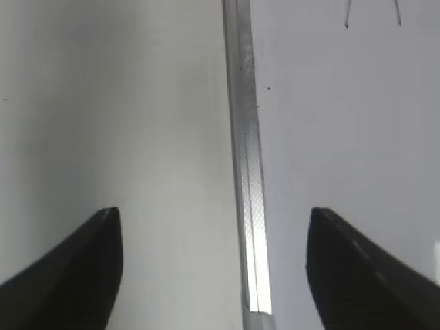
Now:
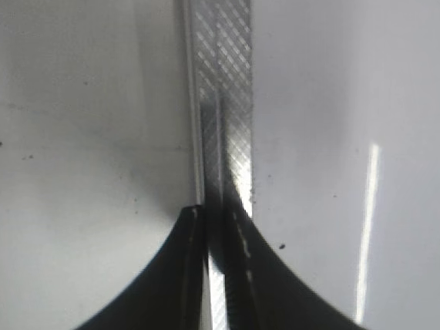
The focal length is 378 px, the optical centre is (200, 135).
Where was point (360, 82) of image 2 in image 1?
[292, 18]
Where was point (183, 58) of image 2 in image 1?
[222, 11]
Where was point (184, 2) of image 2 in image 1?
out of view
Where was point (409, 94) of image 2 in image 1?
[316, 26]
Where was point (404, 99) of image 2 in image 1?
[315, 28]
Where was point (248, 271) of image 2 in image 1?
on the gripper
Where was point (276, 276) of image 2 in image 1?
on the gripper
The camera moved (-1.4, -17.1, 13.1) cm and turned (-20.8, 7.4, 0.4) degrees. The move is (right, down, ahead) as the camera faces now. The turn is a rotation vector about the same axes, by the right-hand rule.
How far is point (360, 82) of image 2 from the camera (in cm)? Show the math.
Same point in image 1: (292, 18)
Lens distortion: small
With the camera's turn undone = (292, 18) rotated by (20.8, -7.4, -0.4) degrees = (253, -155)
Parallax in y = -155 − 82 = -237 px
Pixels from centre = -155 − 135 = -290 px
Depth = (focal length × move down − pixels from centre × move ahead) ÷ parallax = (378 × (-17.1) − (-290) × 13.1) ÷ (-237) = (-6463.8 − (-3799)) ÷ (-237) = -2664.8 ÷ (-237) = 11.2 cm
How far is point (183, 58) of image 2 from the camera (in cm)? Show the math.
Same point in image 1: (222, 11)
Lens distortion: small
With the camera's turn undone = (222, 11) rotated by (20.8, -7.4, -0.4) degrees = (170, -171)
Parallax in y = -171 − 58 = -229 px
Pixels from centre = -171 − 135 = -306 px
Depth = (focal length × move down − pixels from centre × move ahead) ÷ parallax = (378 × (-17.1) − (-306) × 13.1) ÷ (-229) = (-6463.8 − (-4008.6)) ÷ (-229) = -2455.2 ÷ (-229) = 10.7 cm
